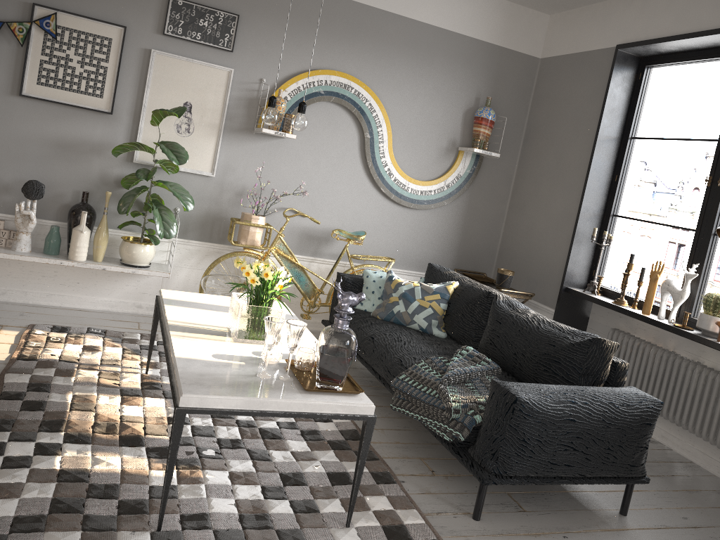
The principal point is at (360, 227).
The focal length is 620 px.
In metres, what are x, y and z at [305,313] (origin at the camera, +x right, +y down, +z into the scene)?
(-0.44, 0.70, 5.07)

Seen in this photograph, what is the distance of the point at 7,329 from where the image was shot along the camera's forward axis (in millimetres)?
3748

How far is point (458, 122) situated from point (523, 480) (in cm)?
330

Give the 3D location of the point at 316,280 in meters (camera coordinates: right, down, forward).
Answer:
(-0.35, 0.43, 5.06)

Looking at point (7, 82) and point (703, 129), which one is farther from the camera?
point (703, 129)

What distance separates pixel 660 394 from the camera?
158 inches

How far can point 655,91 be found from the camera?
476 cm

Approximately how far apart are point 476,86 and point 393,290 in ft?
6.94

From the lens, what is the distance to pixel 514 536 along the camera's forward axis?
2.57 metres

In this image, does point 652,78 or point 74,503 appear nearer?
point 74,503

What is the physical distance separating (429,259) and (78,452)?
3424mm

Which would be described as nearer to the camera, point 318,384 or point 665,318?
point 318,384

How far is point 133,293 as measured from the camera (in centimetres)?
457

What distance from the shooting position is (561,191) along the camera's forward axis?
4943mm

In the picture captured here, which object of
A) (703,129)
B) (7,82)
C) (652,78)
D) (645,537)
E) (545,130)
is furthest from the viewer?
(703,129)

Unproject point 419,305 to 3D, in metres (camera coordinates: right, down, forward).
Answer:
(0.38, 0.50, 4.02)

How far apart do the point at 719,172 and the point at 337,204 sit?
2.68m

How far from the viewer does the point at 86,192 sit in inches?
167

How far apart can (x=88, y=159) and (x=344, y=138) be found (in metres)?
1.89

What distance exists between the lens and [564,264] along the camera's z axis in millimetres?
4778

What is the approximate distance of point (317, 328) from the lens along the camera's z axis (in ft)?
16.8

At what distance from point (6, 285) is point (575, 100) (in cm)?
443

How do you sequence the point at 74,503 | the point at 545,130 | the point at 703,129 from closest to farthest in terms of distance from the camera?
the point at 74,503
the point at 545,130
the point at 703,129
